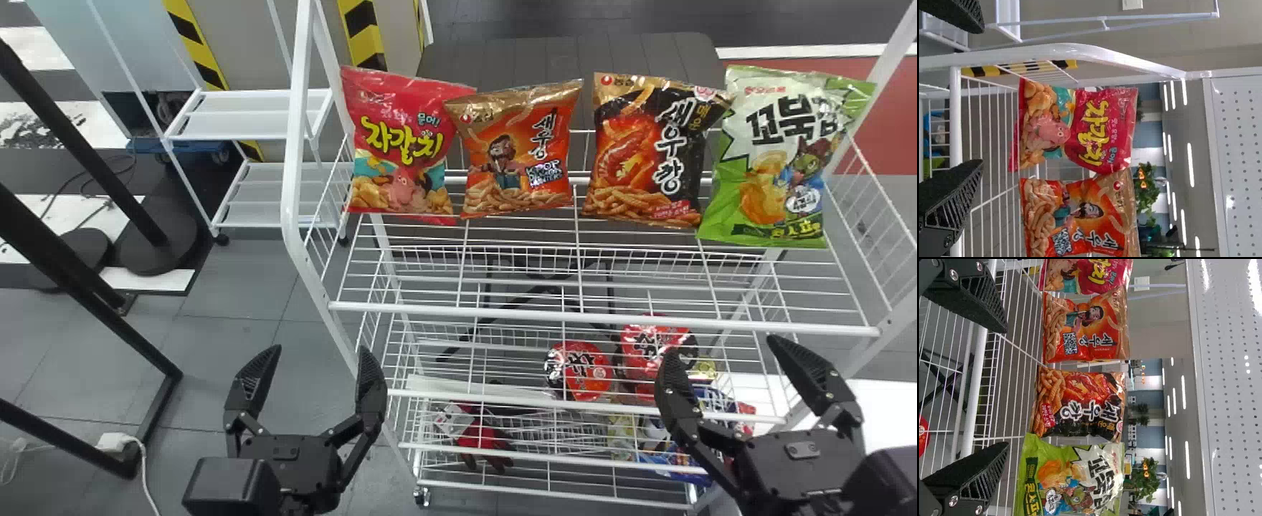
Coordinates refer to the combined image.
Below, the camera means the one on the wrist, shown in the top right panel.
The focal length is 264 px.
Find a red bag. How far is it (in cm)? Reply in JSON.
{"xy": [1092, 129], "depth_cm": 45.5}
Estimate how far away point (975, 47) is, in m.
1.728
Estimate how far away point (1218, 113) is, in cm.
49.0
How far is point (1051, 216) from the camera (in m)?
0.448
